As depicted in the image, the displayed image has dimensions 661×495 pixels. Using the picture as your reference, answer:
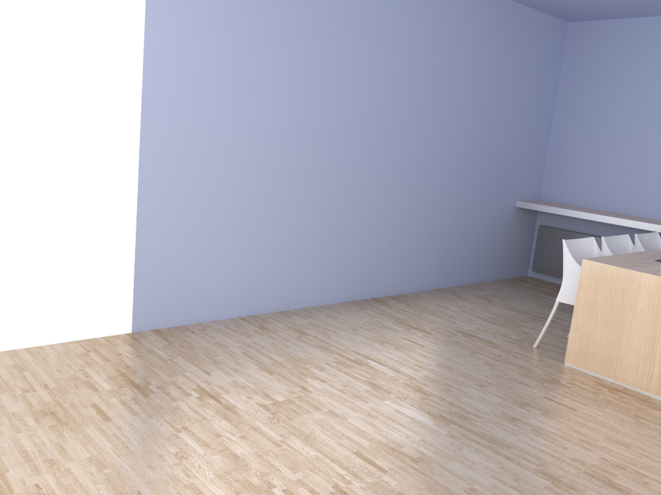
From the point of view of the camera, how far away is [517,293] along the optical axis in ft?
19.7

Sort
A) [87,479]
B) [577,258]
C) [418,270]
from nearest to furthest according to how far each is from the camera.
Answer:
[87,479] < [577,258] < [418,270]

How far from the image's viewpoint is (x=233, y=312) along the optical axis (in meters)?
4.37

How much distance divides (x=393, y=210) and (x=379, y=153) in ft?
1.73

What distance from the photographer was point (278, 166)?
4366 mm

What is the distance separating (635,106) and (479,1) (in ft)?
6.14

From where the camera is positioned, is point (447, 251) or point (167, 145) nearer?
point (167, 145)

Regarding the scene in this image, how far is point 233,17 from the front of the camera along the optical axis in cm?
390

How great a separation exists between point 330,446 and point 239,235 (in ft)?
6.28

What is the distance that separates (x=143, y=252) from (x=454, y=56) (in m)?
3.17

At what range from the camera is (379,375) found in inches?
142

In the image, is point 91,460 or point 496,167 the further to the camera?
point 496,167

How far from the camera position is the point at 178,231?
13.0ft

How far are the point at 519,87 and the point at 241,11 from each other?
3.21m

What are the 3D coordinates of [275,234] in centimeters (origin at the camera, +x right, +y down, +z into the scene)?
(-40, -9, 447)

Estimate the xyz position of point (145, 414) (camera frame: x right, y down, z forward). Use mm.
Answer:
(-848, 771, 2852)

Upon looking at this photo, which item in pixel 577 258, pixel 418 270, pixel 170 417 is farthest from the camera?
pixel 418 270

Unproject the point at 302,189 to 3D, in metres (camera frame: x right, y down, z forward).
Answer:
(-0.21, -0.43, 4.55)

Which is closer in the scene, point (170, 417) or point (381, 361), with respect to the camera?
point (170, 417)

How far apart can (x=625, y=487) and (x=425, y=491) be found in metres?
0.90

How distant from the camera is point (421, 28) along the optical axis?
5.01 m

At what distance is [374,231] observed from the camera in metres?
5.15

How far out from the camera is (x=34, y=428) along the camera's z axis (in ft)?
8.66
